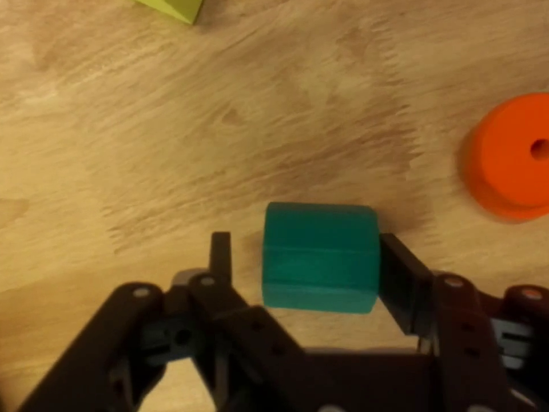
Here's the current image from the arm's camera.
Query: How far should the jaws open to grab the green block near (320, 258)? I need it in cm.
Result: ~3.8 cm
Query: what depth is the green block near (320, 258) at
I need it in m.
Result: ~0.138 m
